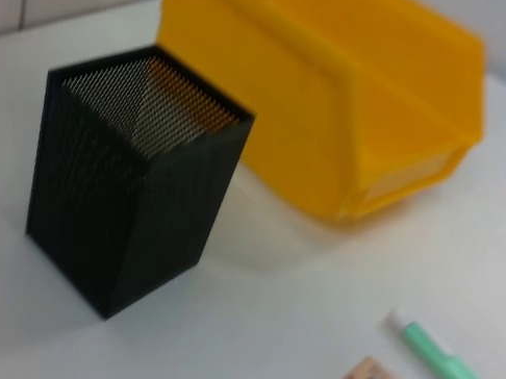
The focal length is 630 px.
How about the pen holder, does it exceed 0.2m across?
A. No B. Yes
A. No
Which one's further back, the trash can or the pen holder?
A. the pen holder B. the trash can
B. the trash can
